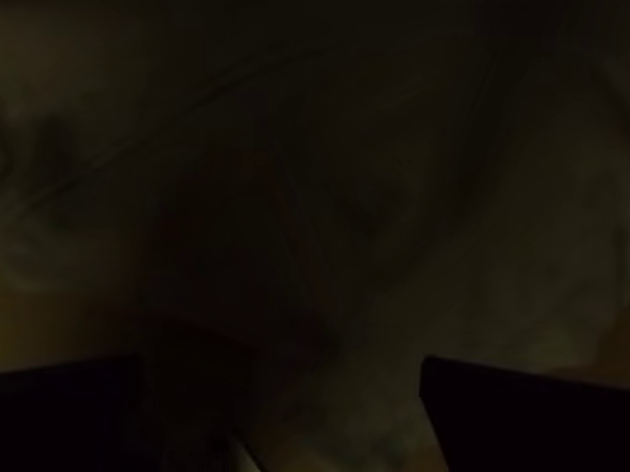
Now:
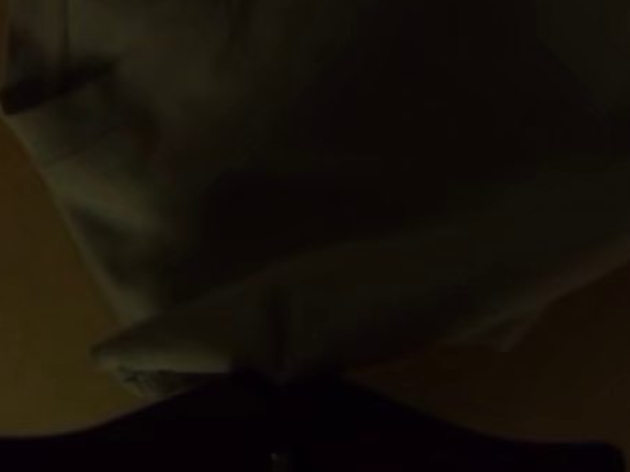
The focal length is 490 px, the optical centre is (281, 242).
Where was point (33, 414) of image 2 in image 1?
out of view
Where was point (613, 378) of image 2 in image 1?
out of view
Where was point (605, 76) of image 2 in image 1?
out of view
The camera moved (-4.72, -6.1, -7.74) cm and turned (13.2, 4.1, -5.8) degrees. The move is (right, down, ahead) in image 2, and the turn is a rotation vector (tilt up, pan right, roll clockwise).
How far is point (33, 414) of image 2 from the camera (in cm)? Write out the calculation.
Same point in image 1: out of view, so can't triangulate
Depth by eye ≈ 19.0 cm
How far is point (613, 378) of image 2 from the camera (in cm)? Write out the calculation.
Same point in image 1: out of view, so can't triangulate
Depth by eye ≈ 22.7 cm
